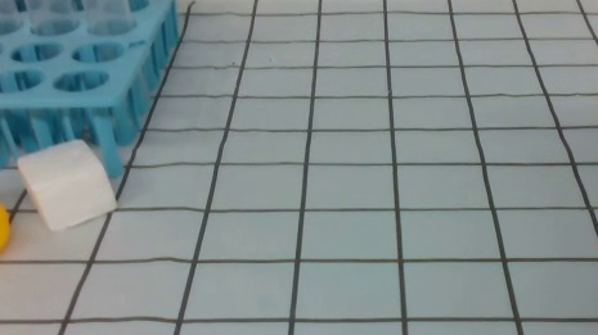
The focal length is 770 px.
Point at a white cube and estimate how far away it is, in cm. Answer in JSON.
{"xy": [67, 182], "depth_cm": 35.4}
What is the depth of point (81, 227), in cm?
36.5
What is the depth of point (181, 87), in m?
0.463
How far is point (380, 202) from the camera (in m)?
0.388
